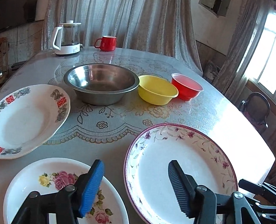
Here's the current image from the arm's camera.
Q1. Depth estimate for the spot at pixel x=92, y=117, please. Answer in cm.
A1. 25.1

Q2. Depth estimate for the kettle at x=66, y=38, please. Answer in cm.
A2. 49.3

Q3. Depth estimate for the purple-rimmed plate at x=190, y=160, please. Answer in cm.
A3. 21.5

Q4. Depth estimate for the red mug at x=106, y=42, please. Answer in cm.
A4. 65.0

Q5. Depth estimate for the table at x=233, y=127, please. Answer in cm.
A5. 36.9

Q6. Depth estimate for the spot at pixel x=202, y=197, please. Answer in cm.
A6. 6.0

